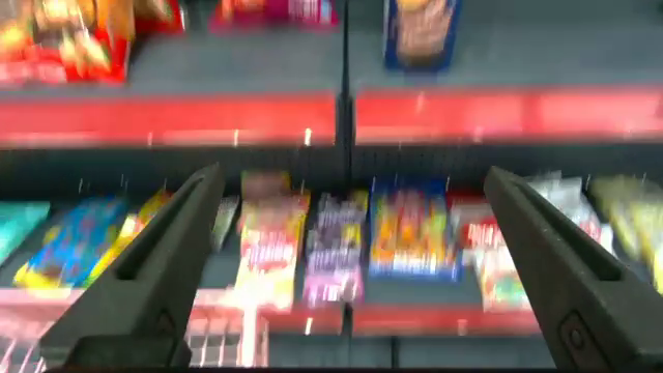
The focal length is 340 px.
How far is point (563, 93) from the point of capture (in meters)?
0.277

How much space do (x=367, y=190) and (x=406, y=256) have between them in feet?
0.629

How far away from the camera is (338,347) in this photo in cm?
89.0

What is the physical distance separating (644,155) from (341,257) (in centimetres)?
68.5

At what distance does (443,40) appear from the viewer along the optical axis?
27.5 cm

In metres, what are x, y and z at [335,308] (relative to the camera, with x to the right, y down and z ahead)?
(0.007, 0.197, 0.579)

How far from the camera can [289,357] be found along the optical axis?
0.871m

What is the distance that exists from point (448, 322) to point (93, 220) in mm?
753

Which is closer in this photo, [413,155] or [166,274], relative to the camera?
[166,274]

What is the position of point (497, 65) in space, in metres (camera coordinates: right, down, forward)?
(0.152, -0.117, 0.305)

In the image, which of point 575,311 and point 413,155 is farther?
point 413,155

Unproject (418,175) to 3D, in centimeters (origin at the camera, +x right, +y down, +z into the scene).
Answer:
(19.4, -4.1, 74.9)

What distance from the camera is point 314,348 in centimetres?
88.6

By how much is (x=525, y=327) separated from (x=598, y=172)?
1.366 ft

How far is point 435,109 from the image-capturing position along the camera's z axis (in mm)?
286

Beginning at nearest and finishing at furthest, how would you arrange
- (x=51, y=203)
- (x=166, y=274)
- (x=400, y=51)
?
(x=166, y=274)
(x=400, y=51)
(x=51, y=203)

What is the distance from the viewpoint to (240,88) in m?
0.303

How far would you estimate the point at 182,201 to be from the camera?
0.331 feet

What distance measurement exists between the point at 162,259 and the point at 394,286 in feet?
1.845

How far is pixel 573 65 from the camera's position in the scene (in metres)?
0.301

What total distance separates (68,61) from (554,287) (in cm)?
42.6

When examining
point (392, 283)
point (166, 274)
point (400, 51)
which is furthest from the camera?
point (392, 283)
